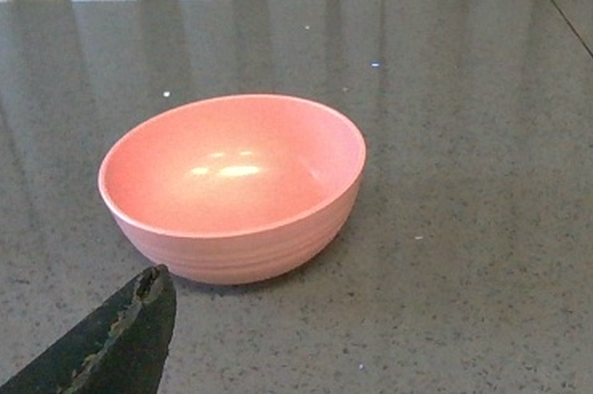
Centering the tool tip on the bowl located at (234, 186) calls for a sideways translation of three inches left.
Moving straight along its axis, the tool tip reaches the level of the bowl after ten inches.
